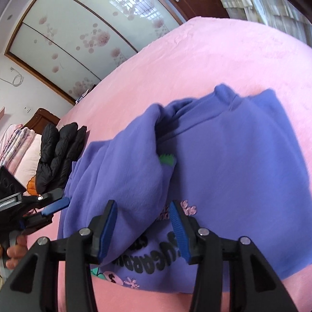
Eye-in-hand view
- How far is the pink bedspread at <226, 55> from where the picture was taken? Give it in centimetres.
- I'd estimate 27.6 cm.
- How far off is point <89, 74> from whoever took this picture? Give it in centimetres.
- Point <89, 74> sits about 167.4 cm away.
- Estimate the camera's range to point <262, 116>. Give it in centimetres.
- Around 12.7 cm.
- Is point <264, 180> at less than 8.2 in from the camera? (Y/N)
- Y.
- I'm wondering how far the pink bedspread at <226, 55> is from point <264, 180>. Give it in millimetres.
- 337 mm
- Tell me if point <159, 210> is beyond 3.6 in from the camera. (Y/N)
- Y.
